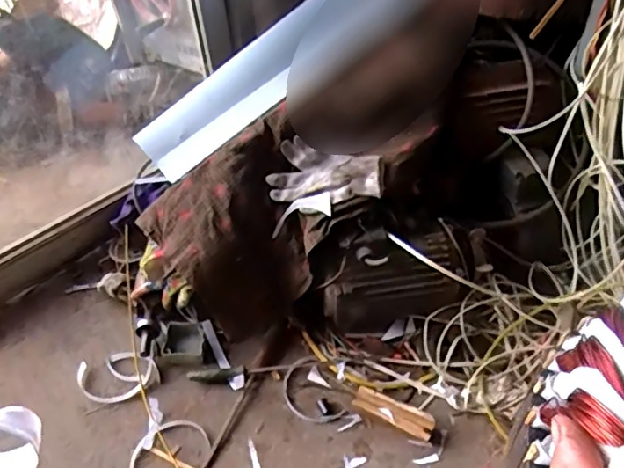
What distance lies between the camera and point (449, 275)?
963 mm

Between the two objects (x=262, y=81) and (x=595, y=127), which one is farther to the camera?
(x=262, y=81)

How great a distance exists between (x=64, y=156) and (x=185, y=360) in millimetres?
699

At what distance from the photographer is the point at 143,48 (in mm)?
1487

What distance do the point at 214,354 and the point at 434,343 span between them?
396 mm

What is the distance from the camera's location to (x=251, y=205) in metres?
0.940

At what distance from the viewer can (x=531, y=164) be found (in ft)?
3.279

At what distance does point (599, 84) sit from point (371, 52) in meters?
0.390

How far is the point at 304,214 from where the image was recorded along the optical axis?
3.074 feet

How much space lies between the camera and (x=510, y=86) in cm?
102.1

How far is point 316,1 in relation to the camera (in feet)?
3.547

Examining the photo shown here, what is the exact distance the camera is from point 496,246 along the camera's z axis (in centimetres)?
106.1

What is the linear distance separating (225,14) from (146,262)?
55.4 cm

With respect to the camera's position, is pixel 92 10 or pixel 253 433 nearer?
pixel 253 433

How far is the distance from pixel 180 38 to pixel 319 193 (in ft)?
2.538

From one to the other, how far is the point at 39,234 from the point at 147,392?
15.70 inches

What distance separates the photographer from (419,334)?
1012mm

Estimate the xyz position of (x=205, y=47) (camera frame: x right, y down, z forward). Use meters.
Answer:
(-0.223, -0.388, 1.177)

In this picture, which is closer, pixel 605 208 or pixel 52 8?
pixel 605 208

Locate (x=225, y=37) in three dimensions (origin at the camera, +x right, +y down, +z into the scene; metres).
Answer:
(-0.183, -0.416, 1.196)

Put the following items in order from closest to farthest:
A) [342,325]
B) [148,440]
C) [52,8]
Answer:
[148,440]
[342,325]
[52,8]

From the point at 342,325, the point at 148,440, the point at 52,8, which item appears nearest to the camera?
the point at 148,440

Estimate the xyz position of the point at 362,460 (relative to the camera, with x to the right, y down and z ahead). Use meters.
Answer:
(0.080, 0.357, 0.890)
